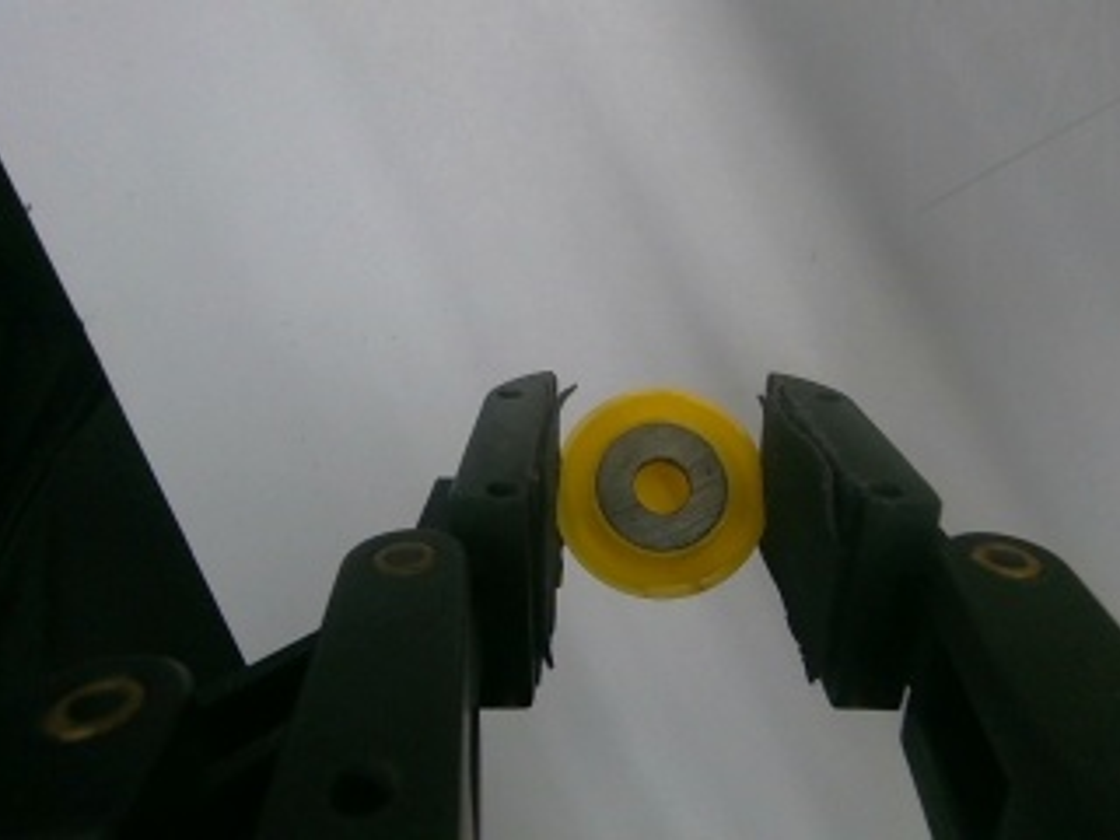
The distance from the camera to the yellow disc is 8.6 centimetres.
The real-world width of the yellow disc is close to 2.3 centimetres.
